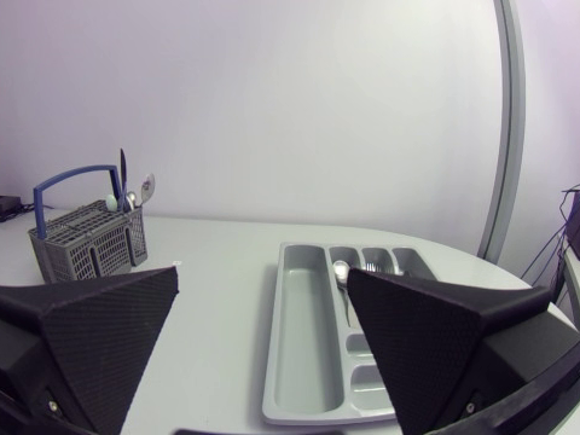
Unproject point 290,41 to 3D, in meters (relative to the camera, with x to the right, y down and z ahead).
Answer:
(0.011, -0.471, 0.632)

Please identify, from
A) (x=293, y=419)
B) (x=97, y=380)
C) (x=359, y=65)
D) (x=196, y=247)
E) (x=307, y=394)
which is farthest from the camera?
(x=359, y=65)

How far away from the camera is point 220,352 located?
1.081 ft

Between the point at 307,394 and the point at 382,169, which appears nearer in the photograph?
the point at 307,394

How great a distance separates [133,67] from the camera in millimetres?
631

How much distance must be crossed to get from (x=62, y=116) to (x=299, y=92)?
81.8 cm

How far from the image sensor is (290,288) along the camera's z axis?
1.603 feet

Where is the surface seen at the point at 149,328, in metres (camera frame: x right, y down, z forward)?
(-0.043, 0.035, 0.073)

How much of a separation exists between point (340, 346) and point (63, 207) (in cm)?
104.4

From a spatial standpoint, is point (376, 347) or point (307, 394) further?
point (307, 394)

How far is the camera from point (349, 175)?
76.8 centimetres

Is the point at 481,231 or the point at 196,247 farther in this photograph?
the point at 481,231

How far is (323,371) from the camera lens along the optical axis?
0.307m

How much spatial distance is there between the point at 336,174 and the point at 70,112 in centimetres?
90.9

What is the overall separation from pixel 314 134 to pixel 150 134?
480mm

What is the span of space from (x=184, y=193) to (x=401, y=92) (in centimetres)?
70.8

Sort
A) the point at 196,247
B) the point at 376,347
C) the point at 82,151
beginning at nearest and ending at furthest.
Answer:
1. the point at 376,347
2. the point at 196,247
3. the point at 82,151

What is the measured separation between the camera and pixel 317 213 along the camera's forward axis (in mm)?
804

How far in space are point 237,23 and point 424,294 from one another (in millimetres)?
792

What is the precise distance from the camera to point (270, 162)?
29.58 inches

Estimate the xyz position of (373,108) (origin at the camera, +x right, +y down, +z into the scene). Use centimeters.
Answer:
(24.0, -30.2, 70.2)

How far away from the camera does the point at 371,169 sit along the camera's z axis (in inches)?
30.04

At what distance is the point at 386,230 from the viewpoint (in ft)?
2.715
